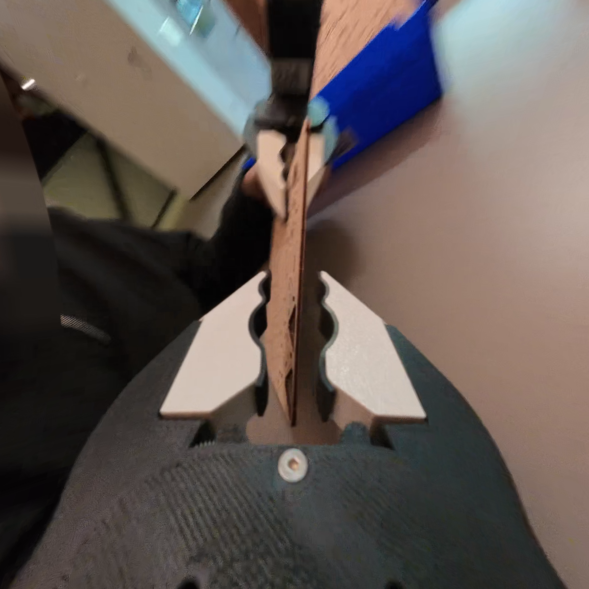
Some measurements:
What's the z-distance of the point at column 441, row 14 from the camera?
0.38m.
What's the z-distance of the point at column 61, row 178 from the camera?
4.18m.
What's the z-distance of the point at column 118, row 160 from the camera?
4.69m.
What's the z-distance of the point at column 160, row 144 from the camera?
3.90m.
